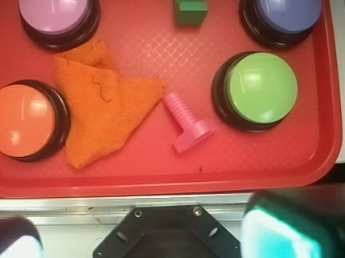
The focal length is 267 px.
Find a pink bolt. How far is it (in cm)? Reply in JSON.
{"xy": [187, 121], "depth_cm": 26.4}
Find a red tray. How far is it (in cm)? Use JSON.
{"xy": [143, 174], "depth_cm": 28.5}
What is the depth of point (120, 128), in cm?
26.0
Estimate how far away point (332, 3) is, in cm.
29.2
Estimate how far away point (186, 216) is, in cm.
27.0
